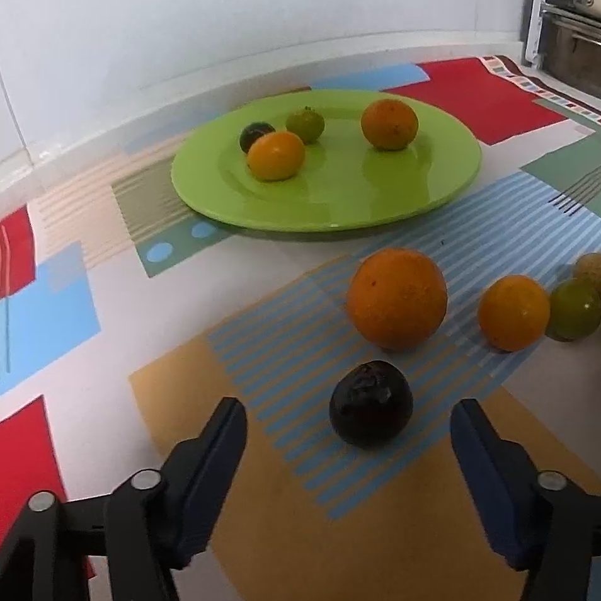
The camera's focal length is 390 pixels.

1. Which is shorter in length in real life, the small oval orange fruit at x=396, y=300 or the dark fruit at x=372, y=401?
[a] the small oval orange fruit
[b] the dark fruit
b
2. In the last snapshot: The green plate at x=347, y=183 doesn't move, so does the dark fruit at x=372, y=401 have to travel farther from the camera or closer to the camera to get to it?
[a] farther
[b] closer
a
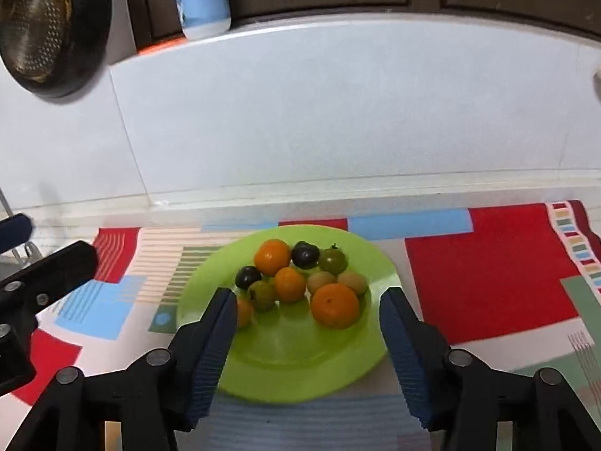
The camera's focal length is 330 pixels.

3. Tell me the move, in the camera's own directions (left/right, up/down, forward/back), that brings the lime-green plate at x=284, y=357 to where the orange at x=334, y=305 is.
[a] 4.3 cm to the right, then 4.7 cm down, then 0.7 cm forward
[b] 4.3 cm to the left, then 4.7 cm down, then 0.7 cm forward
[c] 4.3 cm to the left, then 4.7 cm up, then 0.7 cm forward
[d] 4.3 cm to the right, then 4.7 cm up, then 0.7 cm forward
d
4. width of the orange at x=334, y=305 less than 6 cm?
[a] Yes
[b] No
a
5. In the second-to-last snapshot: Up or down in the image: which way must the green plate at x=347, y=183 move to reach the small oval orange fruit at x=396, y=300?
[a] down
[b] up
a
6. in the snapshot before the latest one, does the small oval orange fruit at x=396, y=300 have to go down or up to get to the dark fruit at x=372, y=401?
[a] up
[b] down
b
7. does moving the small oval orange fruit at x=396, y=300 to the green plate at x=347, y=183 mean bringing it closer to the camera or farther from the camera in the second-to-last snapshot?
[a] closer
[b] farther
b
